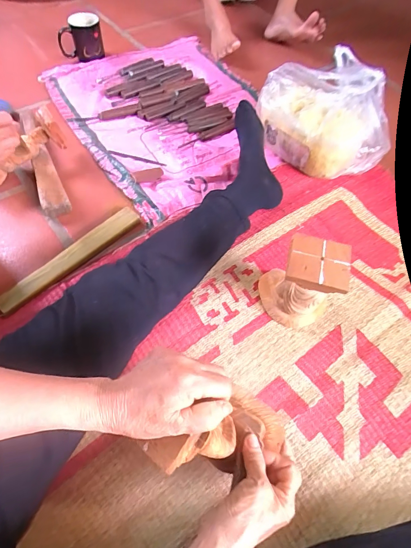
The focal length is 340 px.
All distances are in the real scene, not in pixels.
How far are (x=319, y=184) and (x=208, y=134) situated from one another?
28.2 centimetres

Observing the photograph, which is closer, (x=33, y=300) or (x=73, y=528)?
(x=73, y=528)

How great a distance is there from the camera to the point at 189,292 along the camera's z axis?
1.876ft

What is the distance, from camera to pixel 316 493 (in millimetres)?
439

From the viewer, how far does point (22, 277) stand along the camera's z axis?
0.584 m

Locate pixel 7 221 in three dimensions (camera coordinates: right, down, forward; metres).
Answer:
(-0.386, -0.102, 0.655)

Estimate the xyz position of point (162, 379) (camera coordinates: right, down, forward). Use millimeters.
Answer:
(-39, 96, 308)

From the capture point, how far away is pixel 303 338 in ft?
1.791

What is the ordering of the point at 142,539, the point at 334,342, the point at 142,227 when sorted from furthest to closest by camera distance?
the point at 142,227
the point at 334,342
the point at 142,539

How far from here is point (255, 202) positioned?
657 mm

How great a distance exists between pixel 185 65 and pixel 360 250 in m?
0.683

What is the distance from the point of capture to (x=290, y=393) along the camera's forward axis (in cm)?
50.2

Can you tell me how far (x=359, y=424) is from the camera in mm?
486

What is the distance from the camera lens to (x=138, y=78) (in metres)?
0.900

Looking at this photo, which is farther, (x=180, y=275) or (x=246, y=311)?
(x=246, y=311)

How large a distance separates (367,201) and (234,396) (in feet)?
1.628

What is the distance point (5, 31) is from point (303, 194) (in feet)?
3.016

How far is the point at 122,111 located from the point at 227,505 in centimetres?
82.6

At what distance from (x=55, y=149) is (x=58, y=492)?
64.0 centimetres

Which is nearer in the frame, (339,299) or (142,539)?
(142,539)

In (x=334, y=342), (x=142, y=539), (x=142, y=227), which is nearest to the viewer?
(x=142, y=539)

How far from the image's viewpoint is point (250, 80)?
89.3 centimetres

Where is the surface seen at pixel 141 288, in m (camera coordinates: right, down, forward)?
(-0.091, 0.021, 0.480)
